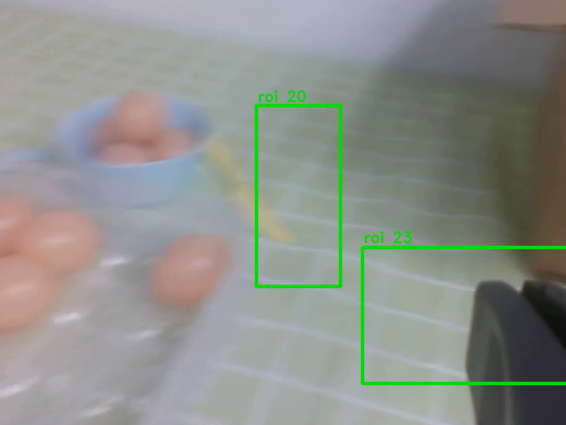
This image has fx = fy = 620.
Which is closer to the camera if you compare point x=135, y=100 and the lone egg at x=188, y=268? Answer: lone egg at x=188, y=268
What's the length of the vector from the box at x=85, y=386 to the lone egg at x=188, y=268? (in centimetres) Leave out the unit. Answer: 9.0
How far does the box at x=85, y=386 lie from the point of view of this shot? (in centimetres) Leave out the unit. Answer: 34.7
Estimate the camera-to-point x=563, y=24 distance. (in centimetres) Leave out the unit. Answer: 35.1
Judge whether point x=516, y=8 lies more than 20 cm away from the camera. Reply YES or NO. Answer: YES
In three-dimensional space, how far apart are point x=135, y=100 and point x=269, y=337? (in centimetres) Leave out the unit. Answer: 24.0
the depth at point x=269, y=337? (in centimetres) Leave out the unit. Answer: 38.5
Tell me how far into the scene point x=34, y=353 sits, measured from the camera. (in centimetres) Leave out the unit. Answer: 36.3
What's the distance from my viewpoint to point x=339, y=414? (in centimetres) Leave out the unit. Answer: 34.1
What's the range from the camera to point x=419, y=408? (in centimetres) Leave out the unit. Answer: 34.7
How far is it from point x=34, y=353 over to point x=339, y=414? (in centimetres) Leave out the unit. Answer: 17.9
